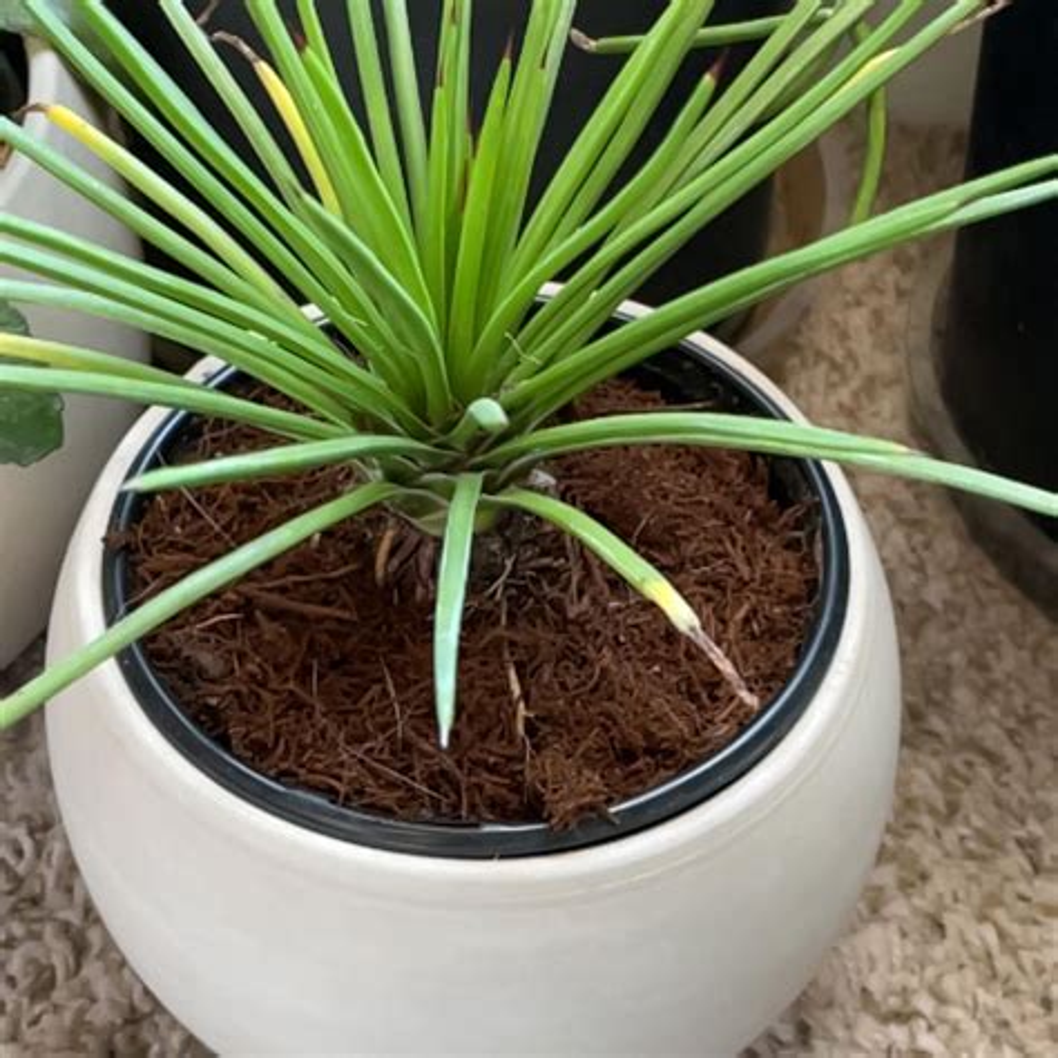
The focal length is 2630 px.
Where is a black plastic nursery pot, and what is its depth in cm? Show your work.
Position in the image: (532, 838)
Edges: (184, 751), (847, 583)
Apparent span = √((847 - 184)² + (751 - 583)²) = 684 px
Physical span ≈ 14.3 cm
Depth = focal length × physical span / apparent span = 2630 × 14.3 / 684 = 55.0 cm
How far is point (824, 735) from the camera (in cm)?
55.4
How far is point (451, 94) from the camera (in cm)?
54.4
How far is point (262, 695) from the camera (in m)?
0.566
